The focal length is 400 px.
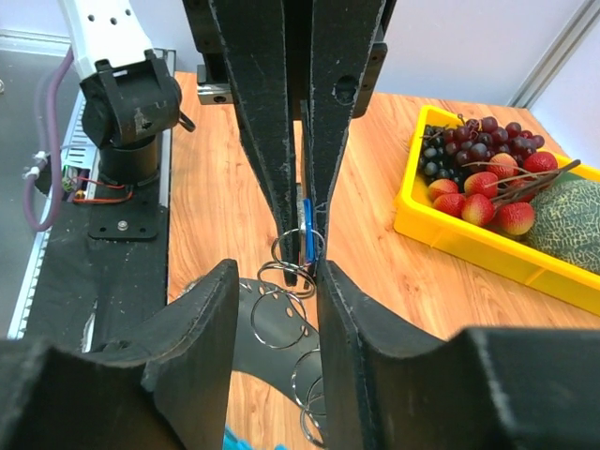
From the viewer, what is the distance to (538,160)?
50.9 cm

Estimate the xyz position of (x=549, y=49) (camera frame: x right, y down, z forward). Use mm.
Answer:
(483, -341, 799)

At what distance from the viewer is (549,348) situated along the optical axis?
3.5cm

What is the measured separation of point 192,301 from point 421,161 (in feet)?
1.761

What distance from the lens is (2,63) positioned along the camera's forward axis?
548 mm

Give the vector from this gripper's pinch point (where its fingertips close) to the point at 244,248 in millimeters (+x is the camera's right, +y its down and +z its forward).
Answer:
(-49, 10, 301)

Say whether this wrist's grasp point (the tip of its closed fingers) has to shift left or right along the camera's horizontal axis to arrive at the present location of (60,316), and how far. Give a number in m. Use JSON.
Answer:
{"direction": "left", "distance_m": 0.201}

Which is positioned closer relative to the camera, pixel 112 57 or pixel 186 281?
pixel 112 57

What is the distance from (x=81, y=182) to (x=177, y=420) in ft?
1.513

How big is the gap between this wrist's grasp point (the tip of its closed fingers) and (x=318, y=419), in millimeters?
256

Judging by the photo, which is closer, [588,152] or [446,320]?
[446,320]

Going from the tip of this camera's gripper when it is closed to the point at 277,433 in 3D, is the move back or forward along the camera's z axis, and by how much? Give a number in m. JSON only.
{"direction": "forward", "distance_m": 0.189}

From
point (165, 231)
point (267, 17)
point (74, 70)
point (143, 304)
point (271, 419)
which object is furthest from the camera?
point (74, 70)

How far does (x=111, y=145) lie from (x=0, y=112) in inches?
8.87

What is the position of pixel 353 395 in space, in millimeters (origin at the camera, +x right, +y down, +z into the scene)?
(9, 29, 68)

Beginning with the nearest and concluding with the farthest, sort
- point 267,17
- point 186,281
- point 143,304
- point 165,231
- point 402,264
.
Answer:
1. point 267,17
2. point 143,304
3. point 186,281
4. point 165,231
5. point 402,264

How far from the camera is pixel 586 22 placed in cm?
74.8

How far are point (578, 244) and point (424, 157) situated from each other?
0.215 m

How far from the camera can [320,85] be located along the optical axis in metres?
0.127

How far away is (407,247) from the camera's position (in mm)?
516

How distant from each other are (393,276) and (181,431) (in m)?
0.432

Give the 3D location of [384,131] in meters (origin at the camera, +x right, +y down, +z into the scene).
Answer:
(0.139, -0.154, 0.670)

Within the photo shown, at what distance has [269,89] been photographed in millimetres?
127

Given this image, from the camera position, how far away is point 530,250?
47.0cm

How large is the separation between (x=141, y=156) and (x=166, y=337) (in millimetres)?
388

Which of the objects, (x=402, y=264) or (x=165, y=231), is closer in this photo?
(x=165, y=231)

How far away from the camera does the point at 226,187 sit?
0.503m
